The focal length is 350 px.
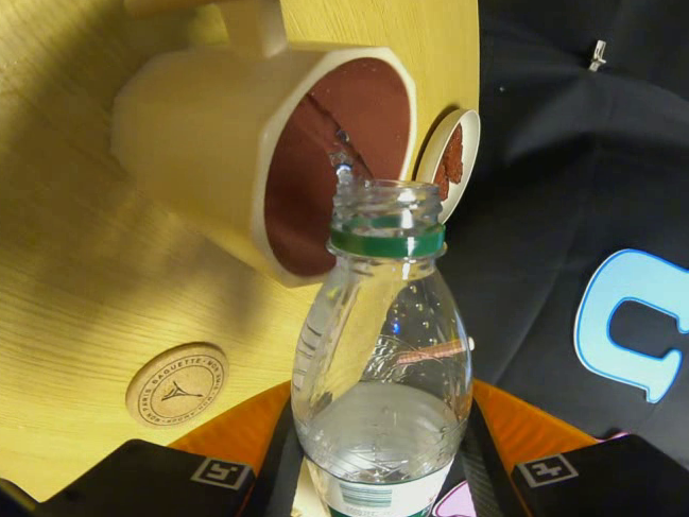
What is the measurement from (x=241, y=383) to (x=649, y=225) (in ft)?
2.550

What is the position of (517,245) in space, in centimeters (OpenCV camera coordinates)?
(32.6, -2.4, 60.0)

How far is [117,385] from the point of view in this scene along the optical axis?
19.0cm

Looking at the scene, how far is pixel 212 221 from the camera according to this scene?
0.290ft

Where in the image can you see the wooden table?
[13, 265]

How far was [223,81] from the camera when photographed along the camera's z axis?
7.3 cm

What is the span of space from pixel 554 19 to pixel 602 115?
0.996 ft

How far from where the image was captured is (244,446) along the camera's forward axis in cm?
8.9

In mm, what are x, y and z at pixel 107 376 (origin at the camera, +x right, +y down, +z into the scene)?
(-163, 93, 182)

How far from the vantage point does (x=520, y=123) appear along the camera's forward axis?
68.2 centimetres

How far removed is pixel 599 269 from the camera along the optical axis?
1.716 ft

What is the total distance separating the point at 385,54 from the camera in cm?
7.7

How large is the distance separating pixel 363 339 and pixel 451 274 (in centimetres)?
56.5

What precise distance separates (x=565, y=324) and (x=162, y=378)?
23.64 inches

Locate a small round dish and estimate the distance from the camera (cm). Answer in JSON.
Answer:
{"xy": [451, 159], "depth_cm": 47.7}

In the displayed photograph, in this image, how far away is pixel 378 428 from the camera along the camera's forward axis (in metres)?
0.096

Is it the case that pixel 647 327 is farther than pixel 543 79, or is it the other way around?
pixel 543 79

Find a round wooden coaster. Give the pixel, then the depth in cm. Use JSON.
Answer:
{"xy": [176, 384], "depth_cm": 24.5}

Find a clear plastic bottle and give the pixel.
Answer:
(379, 372)

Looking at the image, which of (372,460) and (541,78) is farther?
(541,78)

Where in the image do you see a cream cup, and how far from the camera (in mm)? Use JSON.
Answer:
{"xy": [248, 149], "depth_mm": 69}

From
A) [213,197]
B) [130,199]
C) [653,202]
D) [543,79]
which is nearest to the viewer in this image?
[213,197]
